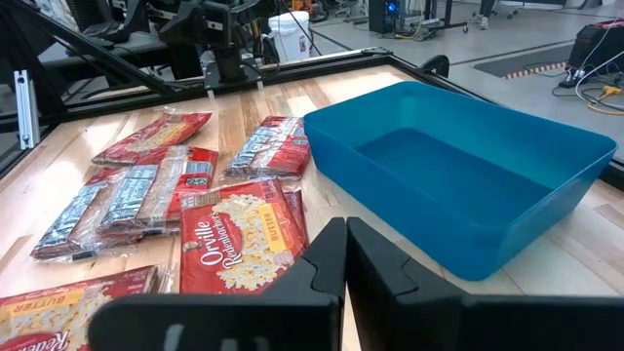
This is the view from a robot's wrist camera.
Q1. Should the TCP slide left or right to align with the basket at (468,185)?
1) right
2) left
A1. 1

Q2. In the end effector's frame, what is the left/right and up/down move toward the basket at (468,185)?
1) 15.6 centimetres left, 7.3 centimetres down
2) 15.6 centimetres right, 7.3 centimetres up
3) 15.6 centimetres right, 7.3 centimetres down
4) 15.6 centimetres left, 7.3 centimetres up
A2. 3

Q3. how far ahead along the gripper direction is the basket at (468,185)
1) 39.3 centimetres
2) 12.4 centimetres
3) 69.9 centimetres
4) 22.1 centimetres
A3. 4

